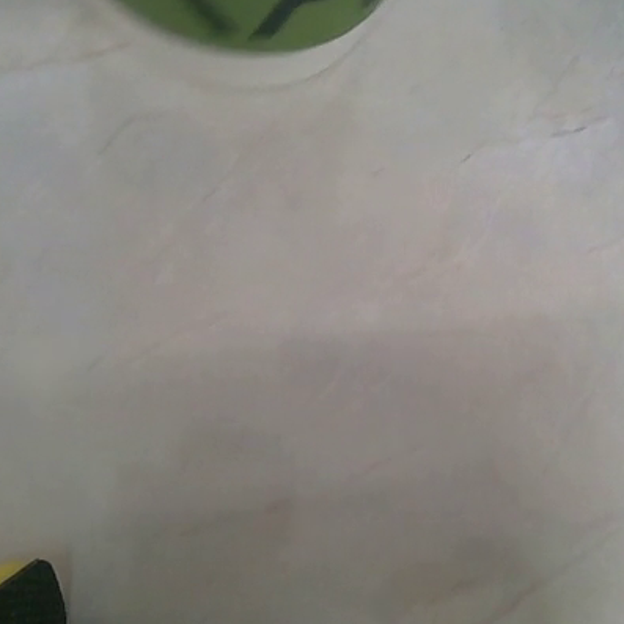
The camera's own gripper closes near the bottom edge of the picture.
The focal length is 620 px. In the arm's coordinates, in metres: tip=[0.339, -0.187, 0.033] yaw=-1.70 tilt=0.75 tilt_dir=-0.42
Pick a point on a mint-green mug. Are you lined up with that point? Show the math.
Mint-green mug: pixel (225, 14)
Going straight down, the gripper lands at: (341, 586)
Gap right in the image ~ -0.025 m
Gap up in the image ~ 0.087 m
Image right, in the arm's axes = (cos(yaw), sin(yaw)) = (cos(-1.70), sin(-1.70)) = (-0.129, -0.992)
Image up, in the arm's axes = (-sin(yaw), cos(yaw)) = (0.992, -0.129)
Move = gap right * image right + gap up * image up = -0.025 * (-0.129, -0.992) + 0.087 * (0.992, -0.129) = (0.090, 0.014) m
New position = tip + move = (0.339, -0.187) + (0.090, 0.014) = (0.429, -0.173) m
Length of the move = sqrt(0.090**2 + 0.014**2) = 0.091 m
Lined up (within 0.02 m)? 0.091 >= 0.02, so no
